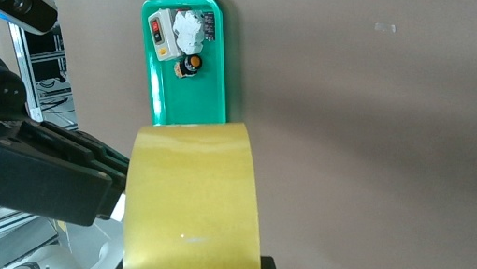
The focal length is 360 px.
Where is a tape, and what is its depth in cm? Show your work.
Pixel: (192, 240)
Edge pixels: (124, 245), (258, 240)
Size in pixels = sqrt((258 - 124)^2 + (245 - 240)^2) = 134 px
True size ≈ 4.9 cm
Distance from the camera = focal length * true size / size in pixels = 360 * 4.9 / 134 = 13.2 cm
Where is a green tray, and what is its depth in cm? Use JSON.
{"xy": [192, 99], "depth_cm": 82.3}
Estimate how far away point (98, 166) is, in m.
0.214
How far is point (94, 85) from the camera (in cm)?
120.1
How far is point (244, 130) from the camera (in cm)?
16.2
